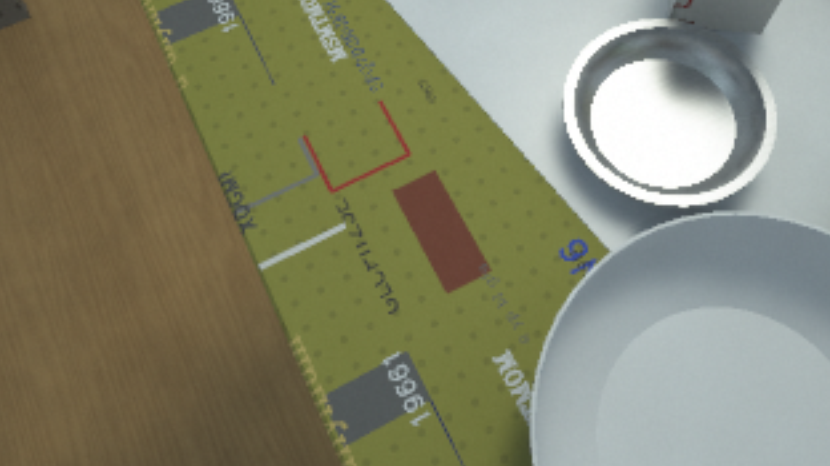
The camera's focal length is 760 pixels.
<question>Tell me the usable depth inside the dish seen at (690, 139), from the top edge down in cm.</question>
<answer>1.3</answer>
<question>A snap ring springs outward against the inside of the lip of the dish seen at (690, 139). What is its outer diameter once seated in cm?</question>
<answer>8.7</answer>
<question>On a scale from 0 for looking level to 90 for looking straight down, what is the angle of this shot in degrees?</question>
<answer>70</answer>
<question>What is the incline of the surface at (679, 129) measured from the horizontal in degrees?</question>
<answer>0</answer>
